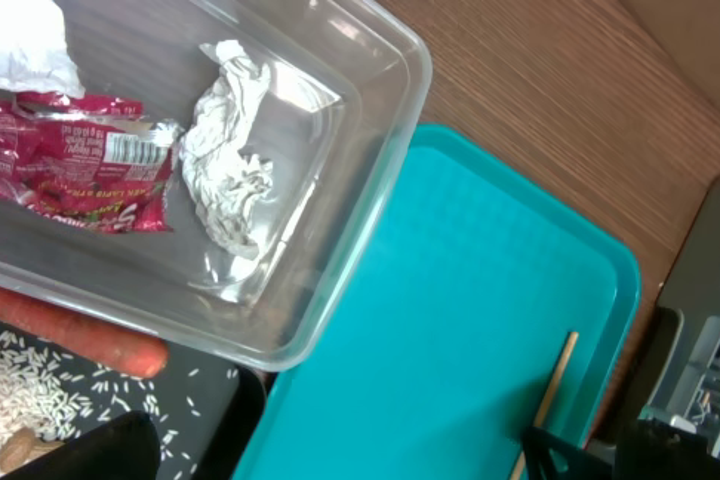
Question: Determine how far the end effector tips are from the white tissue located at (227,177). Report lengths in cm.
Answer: approx. 22.8cm

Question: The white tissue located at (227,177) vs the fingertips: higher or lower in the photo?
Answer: higher

